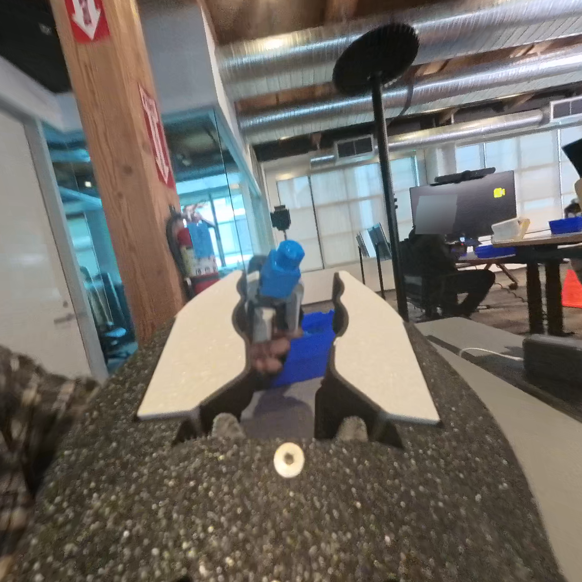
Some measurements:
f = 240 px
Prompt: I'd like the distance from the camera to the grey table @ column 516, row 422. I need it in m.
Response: Looks like 0.325 m.

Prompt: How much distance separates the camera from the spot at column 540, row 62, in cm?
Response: Around 292.4 cm.

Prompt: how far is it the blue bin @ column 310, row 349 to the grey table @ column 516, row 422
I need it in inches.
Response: Around 13.0 in, point to point.

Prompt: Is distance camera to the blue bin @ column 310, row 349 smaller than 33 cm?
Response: Nope.

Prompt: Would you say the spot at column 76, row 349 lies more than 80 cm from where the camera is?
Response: Yep.

